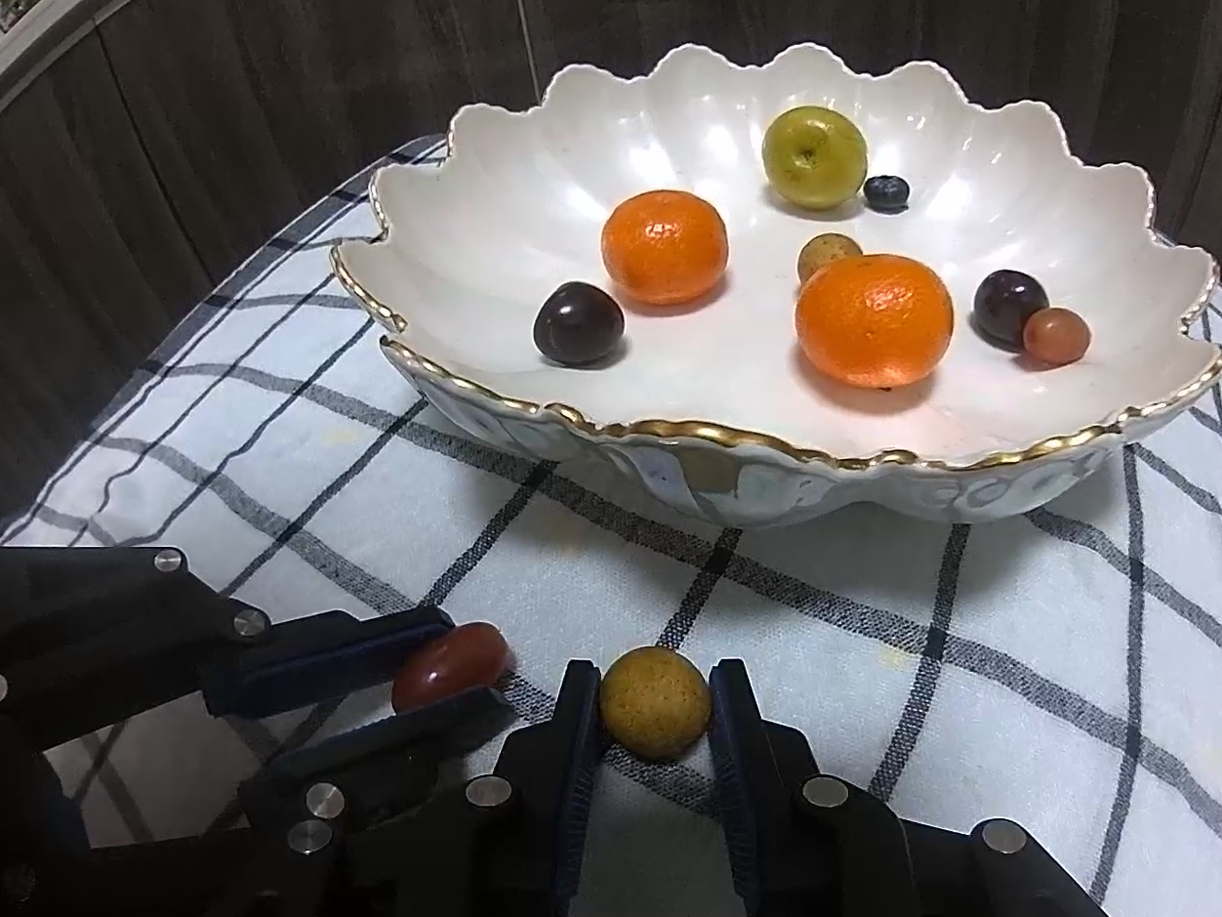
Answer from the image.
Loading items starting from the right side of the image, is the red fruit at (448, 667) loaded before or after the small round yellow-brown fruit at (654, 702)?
after
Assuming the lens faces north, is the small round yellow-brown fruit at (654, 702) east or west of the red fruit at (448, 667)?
east
